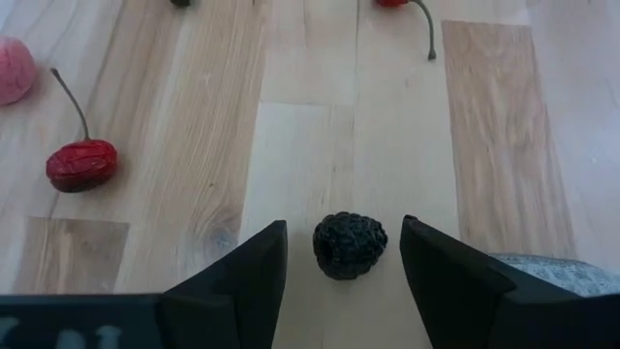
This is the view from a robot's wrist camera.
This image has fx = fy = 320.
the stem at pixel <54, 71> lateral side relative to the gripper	left
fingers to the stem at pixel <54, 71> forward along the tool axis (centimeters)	6
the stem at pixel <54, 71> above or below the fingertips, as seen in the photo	above
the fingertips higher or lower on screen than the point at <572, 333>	higher
